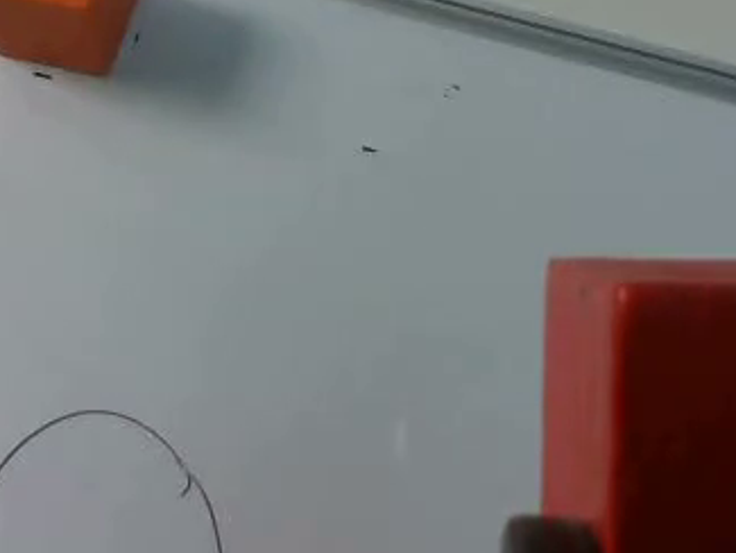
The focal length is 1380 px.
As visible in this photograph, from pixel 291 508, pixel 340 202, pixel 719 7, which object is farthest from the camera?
pixel 719 7

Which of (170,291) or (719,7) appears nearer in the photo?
(170,291)

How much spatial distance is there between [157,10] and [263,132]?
75mm

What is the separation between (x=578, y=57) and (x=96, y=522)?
270 millimetres

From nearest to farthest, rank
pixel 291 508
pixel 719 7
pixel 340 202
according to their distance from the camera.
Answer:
pixel 291 508
pixel 340 202
pixel 719 7

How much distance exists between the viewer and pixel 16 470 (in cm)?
50.7

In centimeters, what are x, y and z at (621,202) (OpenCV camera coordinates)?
(10.1, -2.9, 54.9)

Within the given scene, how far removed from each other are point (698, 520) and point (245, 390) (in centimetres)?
42.2

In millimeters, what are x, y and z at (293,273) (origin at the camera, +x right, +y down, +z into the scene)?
(-29, -1, 537)

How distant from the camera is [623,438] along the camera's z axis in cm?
10.4

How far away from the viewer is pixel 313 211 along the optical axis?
0.547m

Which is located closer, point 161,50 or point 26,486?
point 26,486

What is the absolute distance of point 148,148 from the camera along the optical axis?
55.8 cm

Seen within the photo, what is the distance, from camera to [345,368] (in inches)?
20.55

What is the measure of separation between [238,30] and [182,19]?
0.98 inches

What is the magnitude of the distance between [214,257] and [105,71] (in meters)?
0.096

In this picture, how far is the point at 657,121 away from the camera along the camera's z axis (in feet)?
1.848

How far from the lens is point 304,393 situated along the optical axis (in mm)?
519

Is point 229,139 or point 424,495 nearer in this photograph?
point 424,495

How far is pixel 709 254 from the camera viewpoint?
0.541m

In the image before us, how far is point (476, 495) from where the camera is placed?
0.505 metres

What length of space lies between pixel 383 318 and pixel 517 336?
51 mm

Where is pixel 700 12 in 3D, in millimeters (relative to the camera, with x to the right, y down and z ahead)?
(142, -113, 590)
